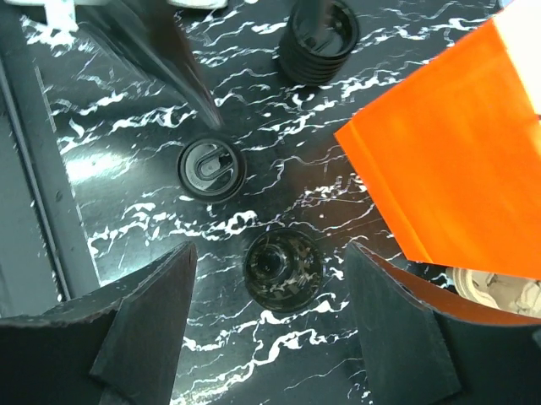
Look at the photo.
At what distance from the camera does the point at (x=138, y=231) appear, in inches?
About 16 in from the camera.

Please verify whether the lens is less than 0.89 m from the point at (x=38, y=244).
Yes

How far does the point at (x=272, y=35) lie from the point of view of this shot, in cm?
46 cm, roughly.

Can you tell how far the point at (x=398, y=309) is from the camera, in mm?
Looks like 87 mm.

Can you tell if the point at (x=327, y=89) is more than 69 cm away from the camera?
No

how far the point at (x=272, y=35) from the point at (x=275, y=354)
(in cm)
Somewhere around 43 cm.

